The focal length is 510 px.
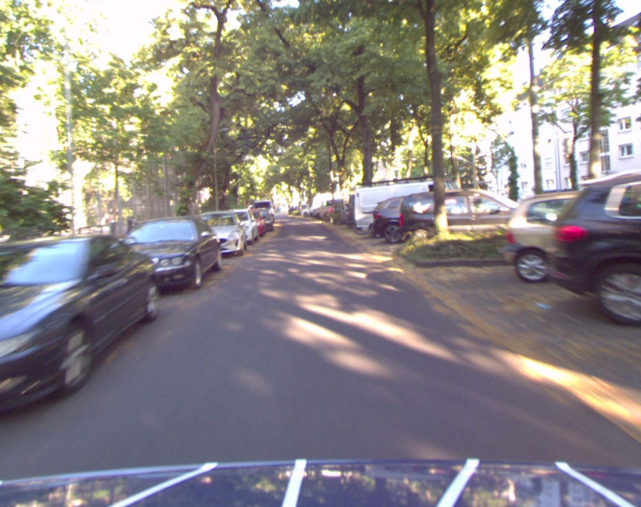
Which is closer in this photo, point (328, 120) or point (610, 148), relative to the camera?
point (328, 120)

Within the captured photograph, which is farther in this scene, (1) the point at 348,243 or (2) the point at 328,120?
(2) the point at 328,120

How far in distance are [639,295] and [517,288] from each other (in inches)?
131

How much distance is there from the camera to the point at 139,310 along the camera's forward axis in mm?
6446

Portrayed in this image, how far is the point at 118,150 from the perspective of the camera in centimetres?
1493

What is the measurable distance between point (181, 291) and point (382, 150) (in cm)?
4439

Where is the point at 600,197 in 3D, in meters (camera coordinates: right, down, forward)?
(3.09, -0.64, 5.73)

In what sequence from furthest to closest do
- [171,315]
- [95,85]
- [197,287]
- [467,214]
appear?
[95,85]
[467,214]
[197,287]
[171,315]

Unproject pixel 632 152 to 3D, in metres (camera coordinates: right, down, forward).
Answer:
(31.06, -10.18, 51.50)

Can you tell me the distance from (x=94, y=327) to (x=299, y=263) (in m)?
9.36

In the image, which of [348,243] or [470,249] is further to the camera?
[348,243]

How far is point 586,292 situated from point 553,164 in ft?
216

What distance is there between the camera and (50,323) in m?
4.29

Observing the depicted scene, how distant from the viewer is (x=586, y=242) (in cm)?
577

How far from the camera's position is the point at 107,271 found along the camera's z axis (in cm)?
590

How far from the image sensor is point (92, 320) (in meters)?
4.86

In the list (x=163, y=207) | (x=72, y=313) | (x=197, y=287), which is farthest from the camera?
(x=163, y=207)

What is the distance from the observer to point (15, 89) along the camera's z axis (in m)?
8.68

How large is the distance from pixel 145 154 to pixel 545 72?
32.5m

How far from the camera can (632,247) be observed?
553cm

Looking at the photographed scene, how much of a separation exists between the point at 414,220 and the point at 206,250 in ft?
21.1

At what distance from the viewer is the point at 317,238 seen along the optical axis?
22857 mm

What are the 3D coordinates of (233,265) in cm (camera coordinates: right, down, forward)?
(-251, 30, 1439)
